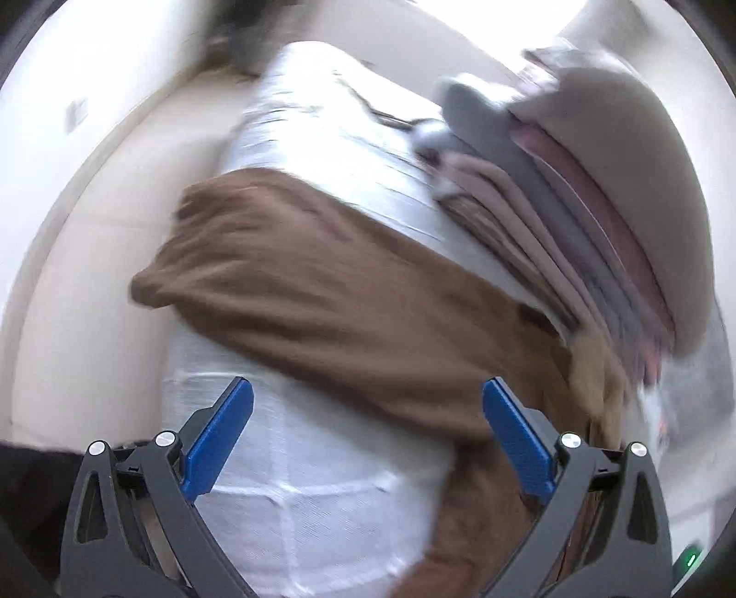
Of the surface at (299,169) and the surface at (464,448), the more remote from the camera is the surface at (299,169).
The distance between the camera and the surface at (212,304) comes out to 7.2 in.
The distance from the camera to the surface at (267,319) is 7.6 in.
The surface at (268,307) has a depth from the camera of 7.8 in.
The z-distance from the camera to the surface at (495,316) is 12.1 in.
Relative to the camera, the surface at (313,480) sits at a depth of 6.1 in.
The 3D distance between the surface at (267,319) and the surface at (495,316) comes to 9.7 in.
